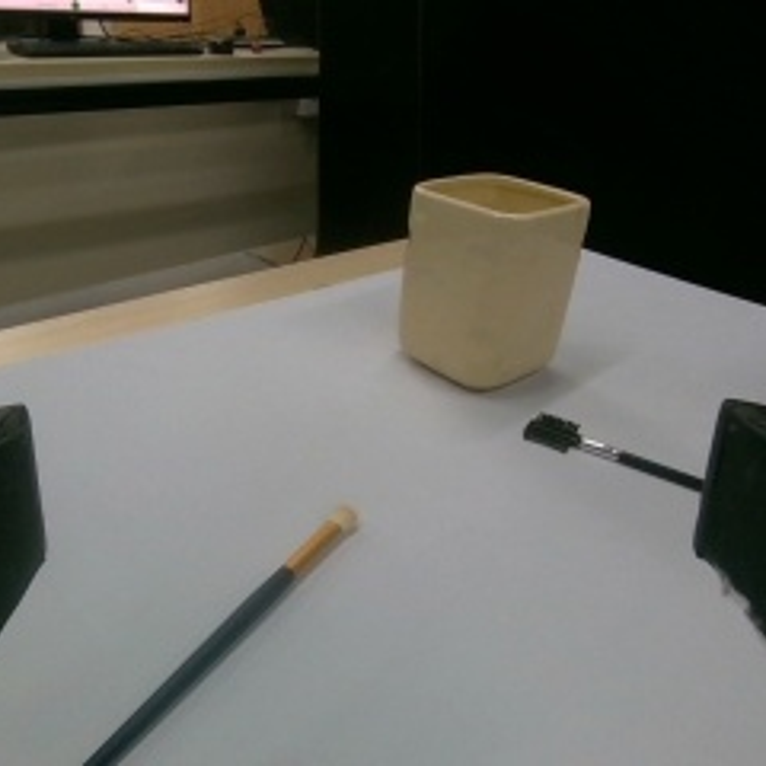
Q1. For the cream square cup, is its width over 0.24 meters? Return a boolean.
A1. false

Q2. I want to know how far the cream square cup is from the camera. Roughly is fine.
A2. about 0.38 meters

